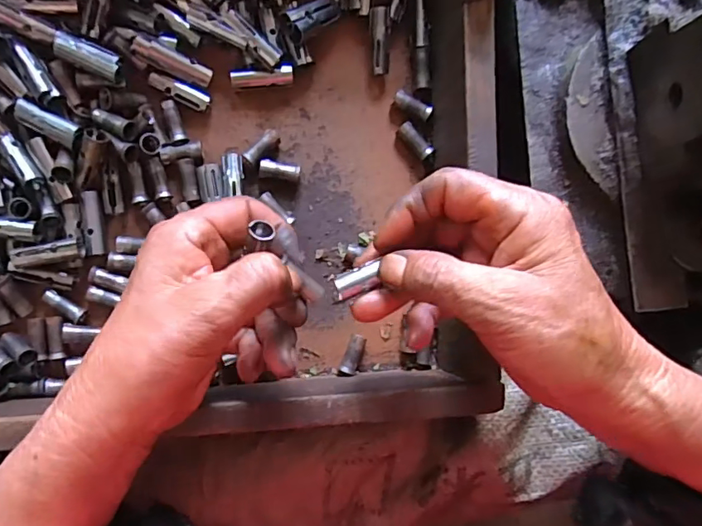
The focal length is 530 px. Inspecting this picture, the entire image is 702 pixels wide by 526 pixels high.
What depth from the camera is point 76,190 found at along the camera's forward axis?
0.290m

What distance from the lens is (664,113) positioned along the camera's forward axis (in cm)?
27.4

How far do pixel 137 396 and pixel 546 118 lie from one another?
0.867 ft

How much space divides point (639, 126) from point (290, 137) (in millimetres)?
192

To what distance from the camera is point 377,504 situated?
33.2 cm

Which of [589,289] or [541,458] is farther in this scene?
[541,458]

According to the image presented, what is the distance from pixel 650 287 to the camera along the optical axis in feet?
0.988

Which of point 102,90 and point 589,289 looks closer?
point 589,289

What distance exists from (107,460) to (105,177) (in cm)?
16.4

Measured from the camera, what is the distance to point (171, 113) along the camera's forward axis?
30.4 centimetres

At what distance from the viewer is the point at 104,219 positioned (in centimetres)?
29.6

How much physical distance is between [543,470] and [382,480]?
0.098 m

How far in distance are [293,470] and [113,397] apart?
15.8cm

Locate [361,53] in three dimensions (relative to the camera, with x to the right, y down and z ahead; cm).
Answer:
(0.5, -13.0, 33.5)

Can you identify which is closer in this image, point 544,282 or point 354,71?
point 544,282

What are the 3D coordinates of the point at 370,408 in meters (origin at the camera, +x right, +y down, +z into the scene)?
(0.009, 0.077, 0.276)

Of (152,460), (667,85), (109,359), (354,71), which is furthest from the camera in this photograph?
(354,71)

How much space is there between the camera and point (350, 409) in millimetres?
273

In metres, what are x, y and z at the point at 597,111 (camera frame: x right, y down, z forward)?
(0.135, -0.083, 0.306)

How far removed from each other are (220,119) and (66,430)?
0.200 metres

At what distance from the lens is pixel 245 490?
0.318 metres

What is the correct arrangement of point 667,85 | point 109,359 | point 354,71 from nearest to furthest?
point 109,359 → point 667,85 → point 354,71

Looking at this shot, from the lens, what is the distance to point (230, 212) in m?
0.238
